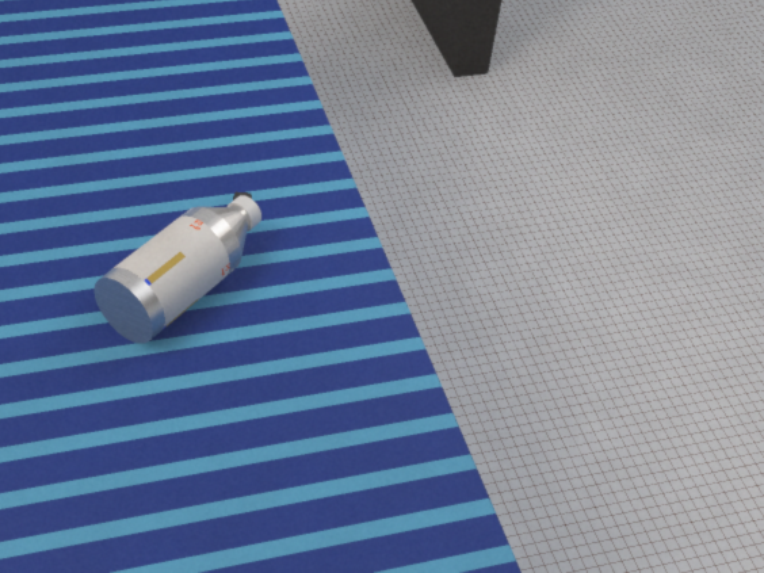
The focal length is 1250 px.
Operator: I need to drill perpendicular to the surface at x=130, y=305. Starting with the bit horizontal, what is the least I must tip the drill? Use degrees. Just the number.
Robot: 0
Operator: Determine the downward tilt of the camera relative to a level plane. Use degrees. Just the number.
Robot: 45
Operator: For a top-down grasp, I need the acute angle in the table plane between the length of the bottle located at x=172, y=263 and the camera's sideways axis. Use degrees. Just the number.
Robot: 55
